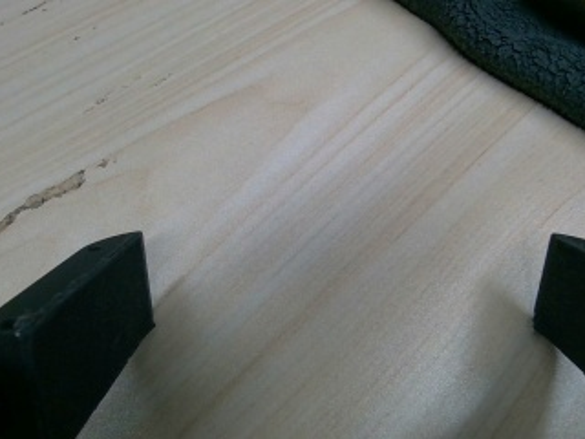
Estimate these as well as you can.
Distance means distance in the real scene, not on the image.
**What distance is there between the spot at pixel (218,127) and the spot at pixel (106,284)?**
2.7 inches

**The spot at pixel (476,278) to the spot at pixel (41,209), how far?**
4.7 inches

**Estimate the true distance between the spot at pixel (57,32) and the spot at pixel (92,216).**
3.2 inches

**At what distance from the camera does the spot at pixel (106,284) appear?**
2.7 inches

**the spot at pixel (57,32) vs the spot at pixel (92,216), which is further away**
the spot at pixel (57,32)

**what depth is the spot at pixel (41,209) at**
4.5 inches

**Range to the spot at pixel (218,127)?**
4.9 inches

